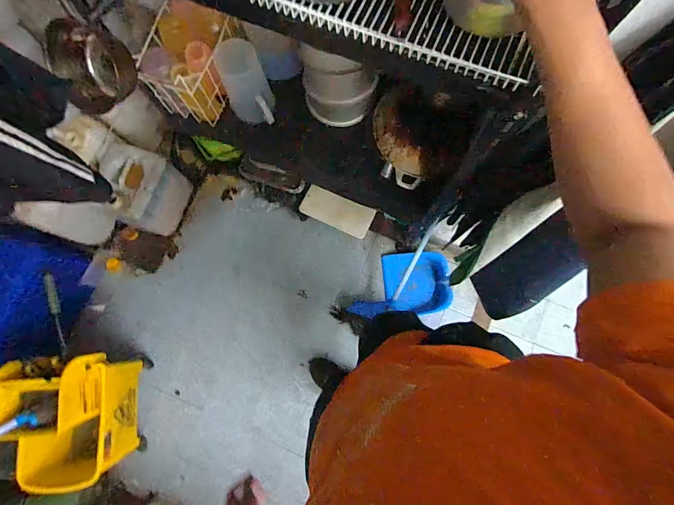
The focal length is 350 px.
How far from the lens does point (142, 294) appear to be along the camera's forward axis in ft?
5.233

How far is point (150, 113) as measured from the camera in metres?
1.552

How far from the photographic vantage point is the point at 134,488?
4.631 ft

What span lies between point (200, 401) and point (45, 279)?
748mm

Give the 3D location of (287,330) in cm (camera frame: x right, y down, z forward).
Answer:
(-21.5, 33.7, 154.0)

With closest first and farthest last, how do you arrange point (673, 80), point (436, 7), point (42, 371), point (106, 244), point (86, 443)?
1. point (673, 80)
2. point (436, 7)
3. point (42, 371)
4. point (86, 443)
5. point (106, 244)

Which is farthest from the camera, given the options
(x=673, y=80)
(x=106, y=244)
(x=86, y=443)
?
(x=106, y=244)

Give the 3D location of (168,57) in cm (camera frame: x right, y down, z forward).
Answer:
(-51.4, -59.4, 107.9)

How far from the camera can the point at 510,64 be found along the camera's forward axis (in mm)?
535

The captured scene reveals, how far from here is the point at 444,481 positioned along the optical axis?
1.353ft

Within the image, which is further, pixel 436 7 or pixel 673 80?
pixel 436 7

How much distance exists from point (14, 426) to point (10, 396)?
0.296ft

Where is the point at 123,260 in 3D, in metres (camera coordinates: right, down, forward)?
(-0.951, 0.036, 1.583)

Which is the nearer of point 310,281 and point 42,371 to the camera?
point 42,371

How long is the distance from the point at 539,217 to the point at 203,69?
0.937 metres

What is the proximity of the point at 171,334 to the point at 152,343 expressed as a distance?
0.279 ft

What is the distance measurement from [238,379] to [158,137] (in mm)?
1149

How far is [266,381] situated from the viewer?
4.937 feet

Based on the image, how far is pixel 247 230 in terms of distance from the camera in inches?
63.46

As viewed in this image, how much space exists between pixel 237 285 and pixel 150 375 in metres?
0.529

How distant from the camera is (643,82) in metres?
0.457

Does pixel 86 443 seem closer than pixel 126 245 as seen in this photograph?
Yes

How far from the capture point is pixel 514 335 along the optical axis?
1423mm
